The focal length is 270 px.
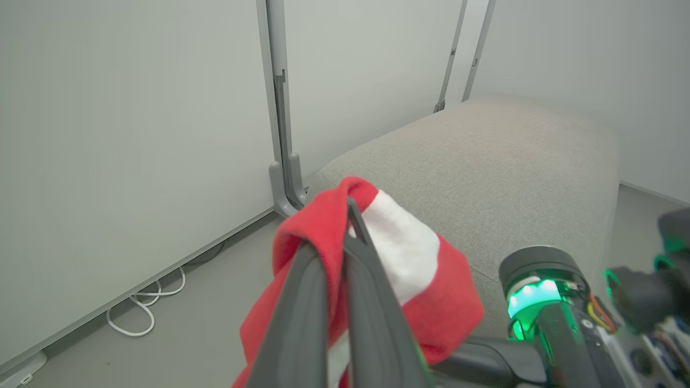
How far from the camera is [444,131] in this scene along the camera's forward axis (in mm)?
730

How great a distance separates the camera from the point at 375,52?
950mm

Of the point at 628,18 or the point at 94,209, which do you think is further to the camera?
the point at 628,18

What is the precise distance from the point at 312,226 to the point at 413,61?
1267 mm

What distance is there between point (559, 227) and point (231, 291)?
0.753m

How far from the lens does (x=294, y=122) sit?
2.629ft

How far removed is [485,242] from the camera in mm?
402

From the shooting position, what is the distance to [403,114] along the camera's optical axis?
4.278 ft

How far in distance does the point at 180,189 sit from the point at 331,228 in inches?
26.01

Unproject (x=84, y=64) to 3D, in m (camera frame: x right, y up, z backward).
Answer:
(-0.429, 0.202, -0.404)

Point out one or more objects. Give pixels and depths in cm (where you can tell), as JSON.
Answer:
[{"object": "seat", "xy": [484, 161], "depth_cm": 57.7}, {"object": "striped cloth", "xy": [399, 254]}]

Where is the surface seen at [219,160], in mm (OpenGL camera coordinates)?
(-322, 68, -665)

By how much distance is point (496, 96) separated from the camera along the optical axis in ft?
3.767

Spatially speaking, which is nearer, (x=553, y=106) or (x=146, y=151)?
(x=146, y=151)

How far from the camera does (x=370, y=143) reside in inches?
27.53

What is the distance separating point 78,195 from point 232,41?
1.421 ft

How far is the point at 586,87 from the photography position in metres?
1.098
